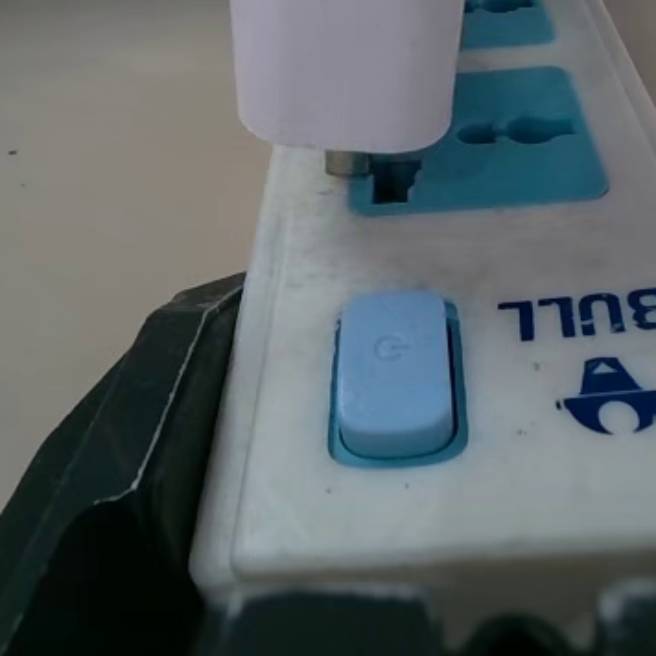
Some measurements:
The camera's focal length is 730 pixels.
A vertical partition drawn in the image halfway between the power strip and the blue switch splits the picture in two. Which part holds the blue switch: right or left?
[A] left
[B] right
A
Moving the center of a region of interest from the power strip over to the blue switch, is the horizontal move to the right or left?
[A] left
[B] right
A
